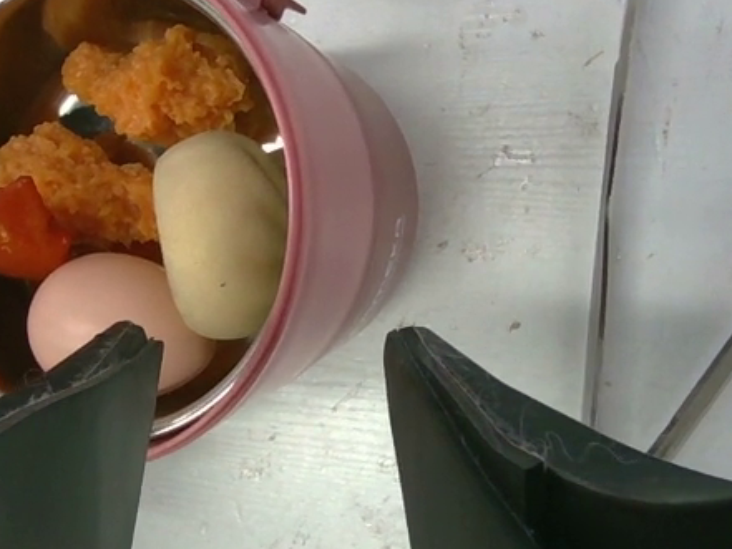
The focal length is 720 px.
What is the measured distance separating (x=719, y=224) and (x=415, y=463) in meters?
0.22

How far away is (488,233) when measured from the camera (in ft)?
1.04

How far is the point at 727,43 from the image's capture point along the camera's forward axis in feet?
0.94

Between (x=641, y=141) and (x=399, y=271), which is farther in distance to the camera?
(x=399, y=271)

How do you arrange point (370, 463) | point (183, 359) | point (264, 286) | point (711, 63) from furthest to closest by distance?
point (370, 463) → point (711, 63) → point (183, 359) → point (264, 286)

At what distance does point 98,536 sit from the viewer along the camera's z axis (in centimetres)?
10.0

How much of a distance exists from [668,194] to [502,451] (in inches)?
9.58

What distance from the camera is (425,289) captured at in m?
0.33

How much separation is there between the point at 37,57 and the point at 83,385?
164 millimetres

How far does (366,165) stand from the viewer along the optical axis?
219 millimetres

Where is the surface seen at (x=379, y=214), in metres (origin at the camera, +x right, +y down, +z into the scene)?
(0.004, -0.019, 0.236)

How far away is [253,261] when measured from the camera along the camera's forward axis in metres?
0.19

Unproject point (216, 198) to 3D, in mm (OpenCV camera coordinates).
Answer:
(-39, -20, 185)

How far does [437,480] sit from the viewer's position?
104 millimetres

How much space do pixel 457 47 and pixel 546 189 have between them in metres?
0.07

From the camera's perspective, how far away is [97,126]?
0.23 metres

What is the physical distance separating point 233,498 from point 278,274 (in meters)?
0.21

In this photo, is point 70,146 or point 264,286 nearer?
point 264,286

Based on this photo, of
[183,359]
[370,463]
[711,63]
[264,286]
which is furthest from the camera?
[370,463]

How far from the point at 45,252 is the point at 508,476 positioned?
0.18 meters

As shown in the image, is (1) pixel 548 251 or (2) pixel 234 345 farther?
(1) pixel 548 251

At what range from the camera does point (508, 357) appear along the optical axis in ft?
1.05

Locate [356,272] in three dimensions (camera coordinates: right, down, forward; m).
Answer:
(-0.004, -0.001, 0.223)
